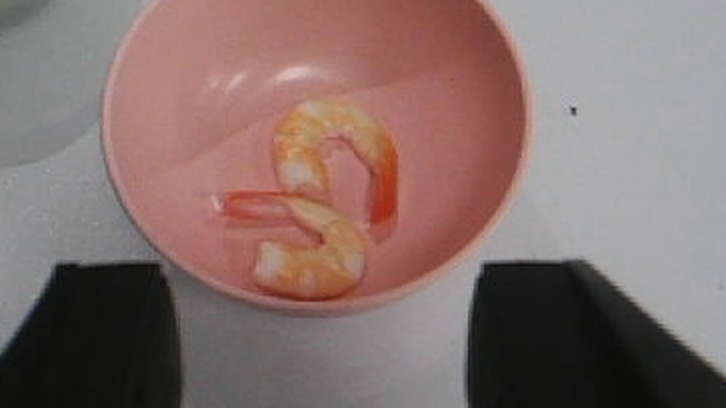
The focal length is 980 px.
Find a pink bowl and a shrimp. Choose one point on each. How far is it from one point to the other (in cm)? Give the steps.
Pink bowl: pixel (295, 15), depth: about 35.5 cm
Shrimp: pixel (303, 273), depth: about 31.6 cm
Gap across the image: about 8.5 cm
Depth gap = 35.5 - 31.6 = 3.9 cm
Distance = sqrt(gap across the image^2 + depth gap^2) = sqrt(8.5^2 + 3.9^2) = 9.4 cm
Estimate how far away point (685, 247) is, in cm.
34.2
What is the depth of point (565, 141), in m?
0.364
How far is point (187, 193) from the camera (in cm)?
33.6
